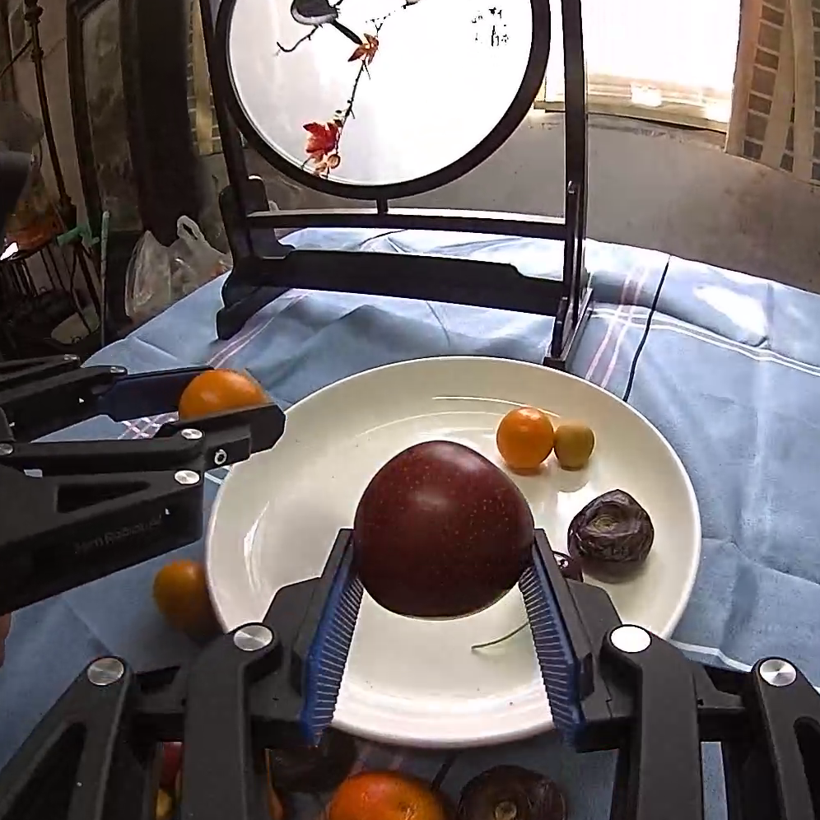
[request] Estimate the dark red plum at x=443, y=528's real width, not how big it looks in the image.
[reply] 3.9 centimeters
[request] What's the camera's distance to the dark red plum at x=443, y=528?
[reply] 10.0 centimeters
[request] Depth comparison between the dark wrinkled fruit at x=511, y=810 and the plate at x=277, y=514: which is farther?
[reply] the plate
